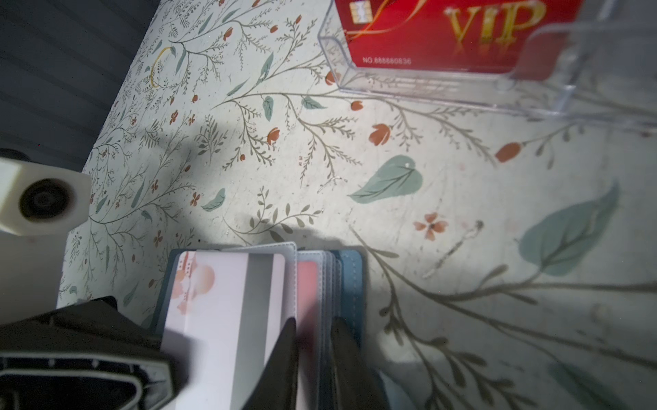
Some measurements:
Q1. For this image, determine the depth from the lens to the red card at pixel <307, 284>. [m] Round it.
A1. Approx. 0.10m

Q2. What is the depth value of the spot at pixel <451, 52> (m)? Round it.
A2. Approx. 0.10m

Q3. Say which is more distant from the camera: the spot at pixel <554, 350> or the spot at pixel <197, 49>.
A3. The spot at pixel <197, 49>

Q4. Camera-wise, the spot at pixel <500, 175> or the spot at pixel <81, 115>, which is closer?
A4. The spot at pixel <500, 175>

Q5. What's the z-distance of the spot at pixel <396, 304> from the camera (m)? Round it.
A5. Approx. 0.09m

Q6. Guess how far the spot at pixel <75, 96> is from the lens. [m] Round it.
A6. Approx. 0.43m

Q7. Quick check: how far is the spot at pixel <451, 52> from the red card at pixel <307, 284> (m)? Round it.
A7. Approx. 0.11m

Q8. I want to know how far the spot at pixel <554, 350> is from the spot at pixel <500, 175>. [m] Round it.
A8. Approx. 0.05m

